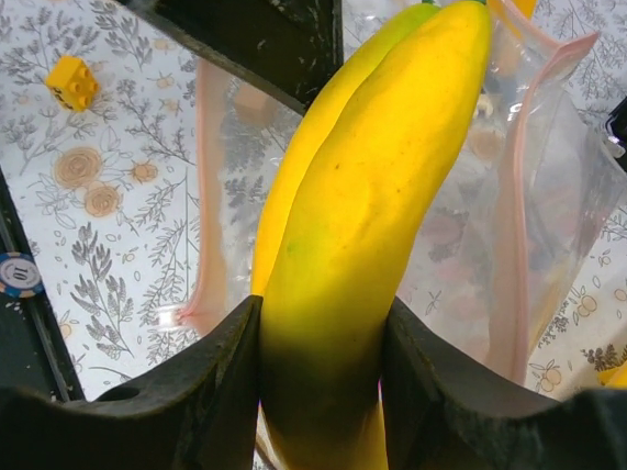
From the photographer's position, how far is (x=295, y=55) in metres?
0.15

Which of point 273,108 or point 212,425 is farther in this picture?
point 273,108

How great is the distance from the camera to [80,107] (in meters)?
0.41

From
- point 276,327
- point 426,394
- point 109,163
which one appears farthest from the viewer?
point 109,163

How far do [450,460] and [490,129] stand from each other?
14.34 inches

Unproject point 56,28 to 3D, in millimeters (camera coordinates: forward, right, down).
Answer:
(458, -245, -197)

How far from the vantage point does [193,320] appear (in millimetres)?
328

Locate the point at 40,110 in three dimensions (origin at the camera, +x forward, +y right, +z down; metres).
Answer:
(0.415, -0.237, -0.108)

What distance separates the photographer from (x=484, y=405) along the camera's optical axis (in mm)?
63

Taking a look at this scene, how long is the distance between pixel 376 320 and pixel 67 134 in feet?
1.24

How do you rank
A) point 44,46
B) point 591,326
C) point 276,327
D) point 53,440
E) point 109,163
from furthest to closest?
point 44,46 > point 109,163 > point 591,326 > point 276,327 > point 53,440

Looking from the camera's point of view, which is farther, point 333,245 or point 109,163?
point 109,163

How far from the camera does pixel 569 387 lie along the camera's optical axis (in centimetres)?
30.0

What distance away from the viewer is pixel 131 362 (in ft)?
1.04

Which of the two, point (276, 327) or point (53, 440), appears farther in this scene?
point (276, 327)

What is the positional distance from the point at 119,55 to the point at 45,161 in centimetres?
12.2

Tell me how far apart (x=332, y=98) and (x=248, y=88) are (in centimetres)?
26.4

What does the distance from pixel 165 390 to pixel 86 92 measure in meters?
0.40

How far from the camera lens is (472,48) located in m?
0.12

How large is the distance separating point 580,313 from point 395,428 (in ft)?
0.91

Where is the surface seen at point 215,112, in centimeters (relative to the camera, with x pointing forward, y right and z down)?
(40.6, -8.3, -10.3)

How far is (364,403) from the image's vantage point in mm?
122

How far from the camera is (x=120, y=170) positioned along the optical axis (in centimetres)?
38.5
